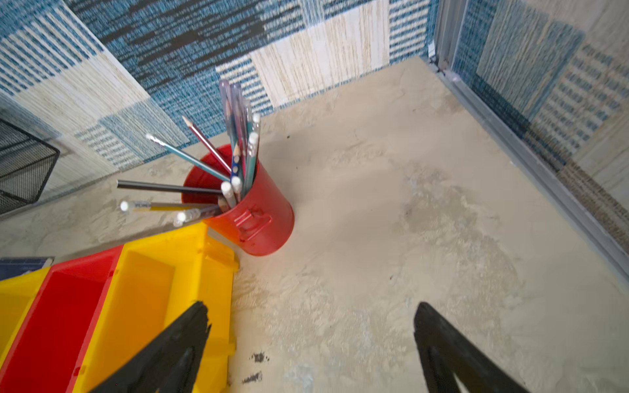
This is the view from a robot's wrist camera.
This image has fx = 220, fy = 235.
1. Is a small leftward camera yaw a good way to centre the red container at column 53, row 364?
yes
2. Would it be wrong to say the gripper is to the left of the red pencil cup at column 256, row 225 in the wrist camera image?
yes
3. If this picture were projected onto a translucent screen, which side would the red container at column 53, row 364 be on for someone watching from behind it: right or left?
right
